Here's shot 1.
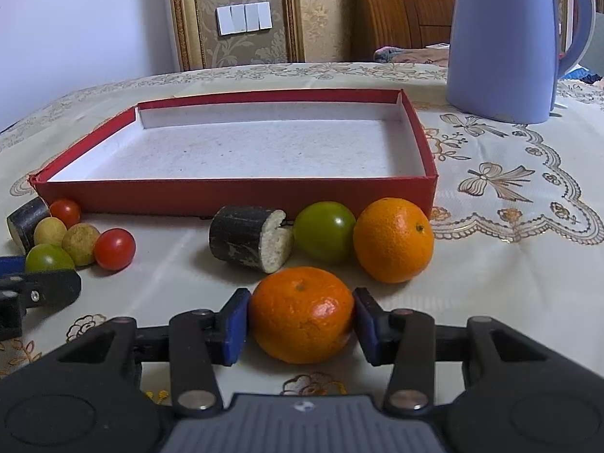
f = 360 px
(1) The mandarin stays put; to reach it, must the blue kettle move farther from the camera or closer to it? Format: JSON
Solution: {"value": "closer"}
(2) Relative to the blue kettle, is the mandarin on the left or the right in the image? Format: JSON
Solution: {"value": "left"}
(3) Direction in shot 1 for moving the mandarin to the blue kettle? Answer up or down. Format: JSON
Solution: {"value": "up"}
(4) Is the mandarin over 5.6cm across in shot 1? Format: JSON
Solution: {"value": false}
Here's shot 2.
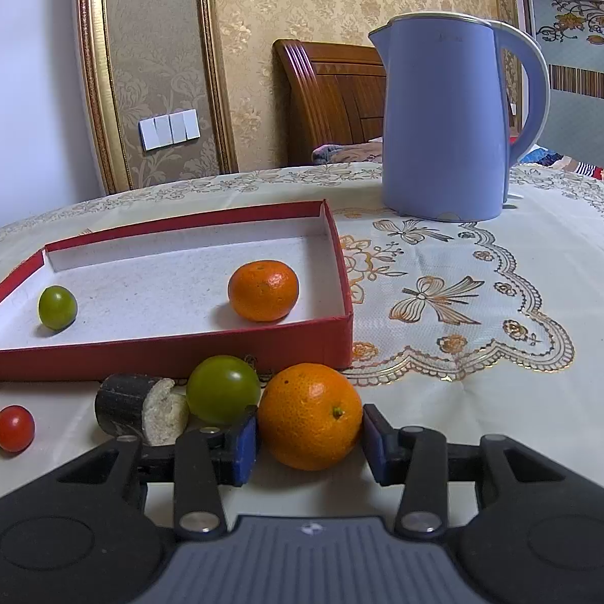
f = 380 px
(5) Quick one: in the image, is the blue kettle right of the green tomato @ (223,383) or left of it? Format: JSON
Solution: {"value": "right"}
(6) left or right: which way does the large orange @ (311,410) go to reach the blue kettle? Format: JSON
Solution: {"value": "right"}
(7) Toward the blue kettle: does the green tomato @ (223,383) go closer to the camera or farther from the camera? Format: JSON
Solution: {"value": "farther"}
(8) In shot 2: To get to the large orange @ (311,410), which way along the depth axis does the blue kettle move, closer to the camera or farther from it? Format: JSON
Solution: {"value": "closer"}
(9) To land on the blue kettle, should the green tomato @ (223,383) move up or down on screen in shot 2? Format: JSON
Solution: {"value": "up"}
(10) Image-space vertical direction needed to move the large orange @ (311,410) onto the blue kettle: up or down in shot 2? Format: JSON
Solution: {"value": "up"}
